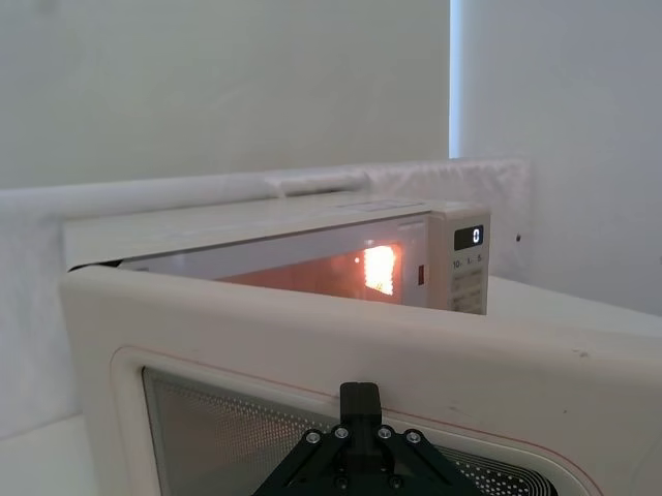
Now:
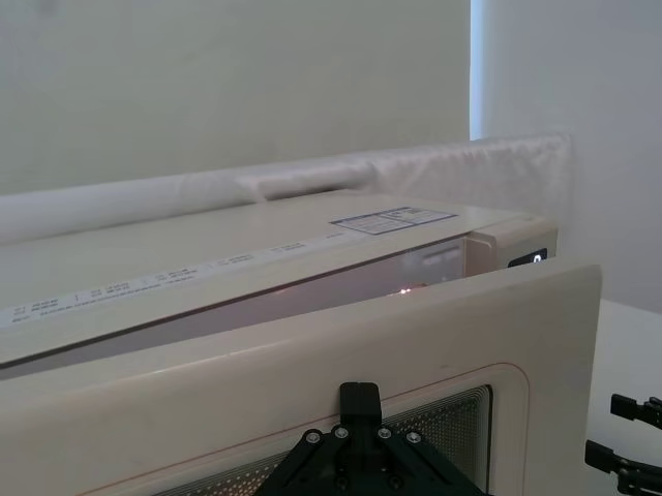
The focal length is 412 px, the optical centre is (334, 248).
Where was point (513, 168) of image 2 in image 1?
[481, 183]
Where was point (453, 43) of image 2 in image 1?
[434, 80]
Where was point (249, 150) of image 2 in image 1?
[270, 159]
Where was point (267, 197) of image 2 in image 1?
[286, 194]
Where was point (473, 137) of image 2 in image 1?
[450, 158]
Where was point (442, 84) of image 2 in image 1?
[425, 113]
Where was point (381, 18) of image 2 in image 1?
[376, 59]
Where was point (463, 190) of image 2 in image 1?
[440, 198]
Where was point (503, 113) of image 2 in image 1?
[476, 138]
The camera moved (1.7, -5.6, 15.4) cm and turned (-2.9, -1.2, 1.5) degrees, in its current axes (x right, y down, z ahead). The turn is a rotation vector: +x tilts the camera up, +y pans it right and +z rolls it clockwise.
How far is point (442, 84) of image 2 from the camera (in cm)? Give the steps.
Match in image 1: (425, 113)
Lens distortion: small
Without the rotation = (425, 113) rotated by (2.9, 1.2, -1.5) degrees = (432, 86)
Disparity in x = 432 - 442 = -10 px
Pixels from centre = 432 - 334 = 98 px
Depth = (focal length · move right - pixels from centre · move ahead) / disparity = (412 · 1.7 - 98 · 15.4) / (-10) = (700.4 - 1509.2) / (-10) = -808.8 / (-10) = 80.9 cm
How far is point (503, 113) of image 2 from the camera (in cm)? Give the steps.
Match in image 1: (476, 138)
Lens distortion: small
Without the rotation = (476, 138) rotated by (2.9, 1.2, -1.5) degrees = (485, 111)
Disparity in x = 485 - 503 = -18 px
Pixels from centre = 485 - 334 = 151 px
Depth = (focal length · move right - pixels from centre · move ahead) / disparity = (412 · 1.7 - 151 · 15.4) / (-18) = (700.4 - 2325.4) / (-18) = -1625 / (-18) = 90.3 cm
